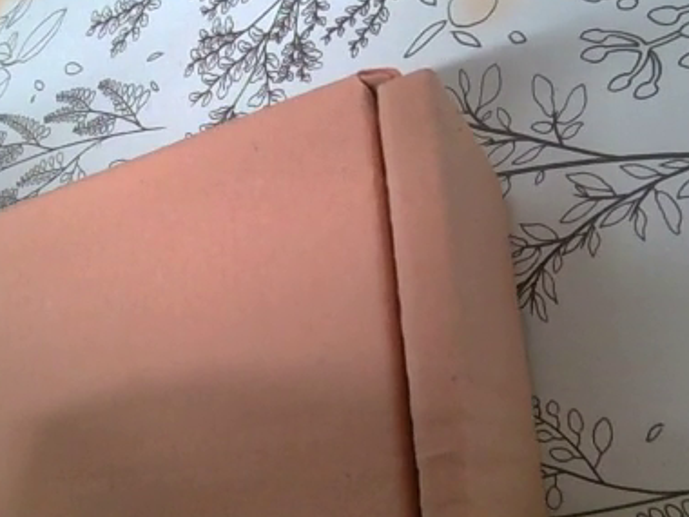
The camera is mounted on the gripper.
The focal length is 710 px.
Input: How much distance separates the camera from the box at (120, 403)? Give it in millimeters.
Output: 97 millimeters.
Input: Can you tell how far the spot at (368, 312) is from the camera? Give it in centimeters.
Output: 8.4 centimeters.
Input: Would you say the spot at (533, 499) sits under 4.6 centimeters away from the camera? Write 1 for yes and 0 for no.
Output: 0
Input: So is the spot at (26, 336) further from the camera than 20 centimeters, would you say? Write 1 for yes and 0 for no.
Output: 0
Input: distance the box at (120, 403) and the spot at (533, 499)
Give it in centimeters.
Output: 5.9 centimeters.
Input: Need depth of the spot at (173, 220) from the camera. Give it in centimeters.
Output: 10.0 centimeters.
